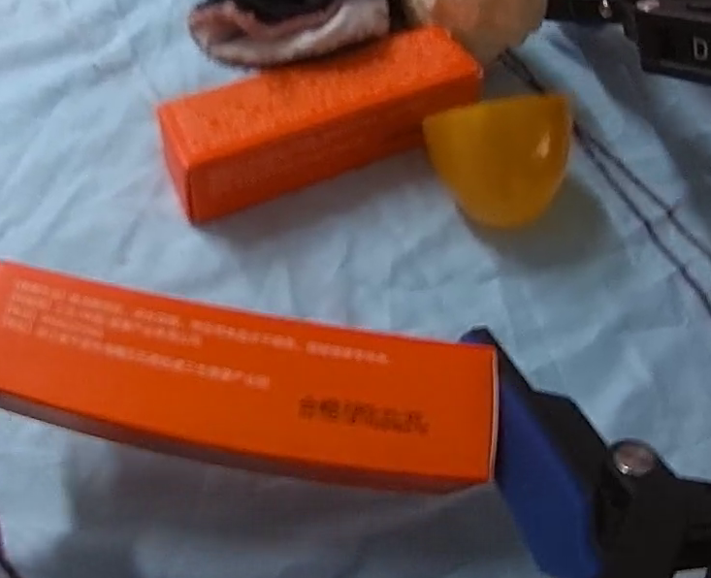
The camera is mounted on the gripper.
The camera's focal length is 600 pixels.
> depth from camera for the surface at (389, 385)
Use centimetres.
Close to 10.0 centimetres.
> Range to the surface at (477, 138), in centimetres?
Its depth is about 14.1 centimetres.
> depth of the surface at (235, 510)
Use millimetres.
I'd estimate 123 millimetres.
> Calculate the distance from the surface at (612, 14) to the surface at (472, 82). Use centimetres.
My estimate is 5.7 centimetres.
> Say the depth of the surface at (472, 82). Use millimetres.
165 millimetres from the camera.
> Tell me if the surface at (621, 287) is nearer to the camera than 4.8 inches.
No
